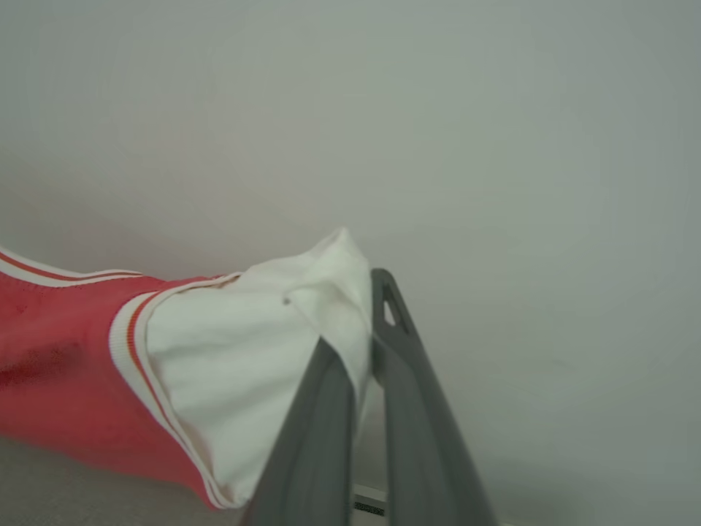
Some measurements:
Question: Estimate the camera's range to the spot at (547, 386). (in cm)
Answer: 31.9 cm

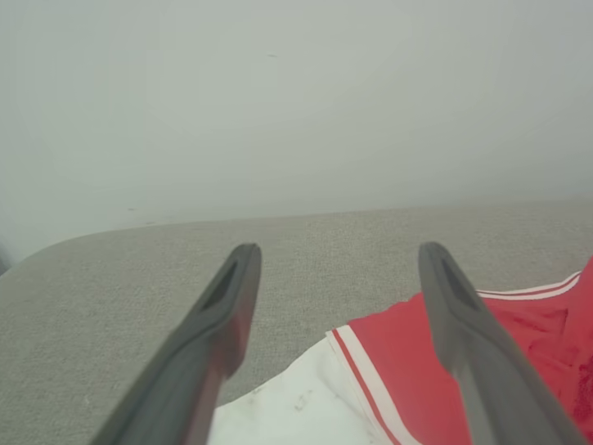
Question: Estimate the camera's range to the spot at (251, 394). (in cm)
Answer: 25.3 cm

